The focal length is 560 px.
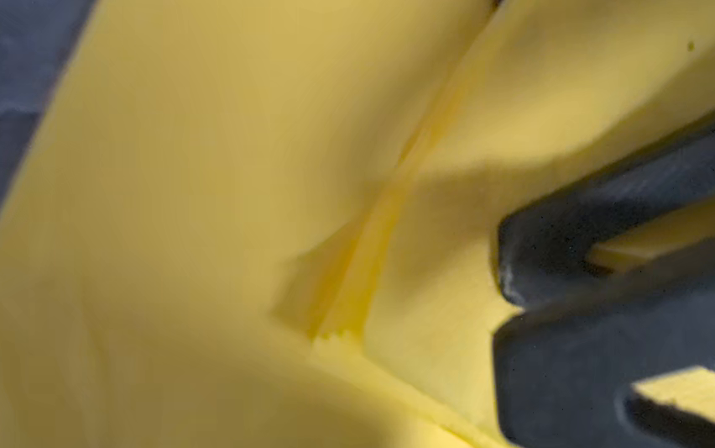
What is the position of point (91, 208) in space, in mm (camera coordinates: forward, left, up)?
(83, 36, 2)

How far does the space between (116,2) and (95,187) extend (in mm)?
23

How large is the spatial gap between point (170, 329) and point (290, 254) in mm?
21

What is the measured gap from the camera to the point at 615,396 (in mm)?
64

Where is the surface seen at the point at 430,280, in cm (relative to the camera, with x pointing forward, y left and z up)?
(9.9, -1.4, -0.9)

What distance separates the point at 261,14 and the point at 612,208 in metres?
0.062

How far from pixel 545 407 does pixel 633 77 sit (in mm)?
62

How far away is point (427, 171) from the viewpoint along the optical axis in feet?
0.309

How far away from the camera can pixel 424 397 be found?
0.103m

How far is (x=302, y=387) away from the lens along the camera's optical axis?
3.86 inches

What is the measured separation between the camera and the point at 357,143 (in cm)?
9.1

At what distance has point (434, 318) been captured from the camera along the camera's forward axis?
0.101 metres

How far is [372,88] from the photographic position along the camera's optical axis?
0.090 m

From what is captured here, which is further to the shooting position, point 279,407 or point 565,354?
point 279,407

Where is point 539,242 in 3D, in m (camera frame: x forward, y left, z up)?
(0.094, -0.032, -0.003)

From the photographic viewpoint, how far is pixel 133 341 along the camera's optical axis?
0.290 ft

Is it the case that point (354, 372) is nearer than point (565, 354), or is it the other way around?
point (565, 354)

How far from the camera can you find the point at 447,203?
9.6cm
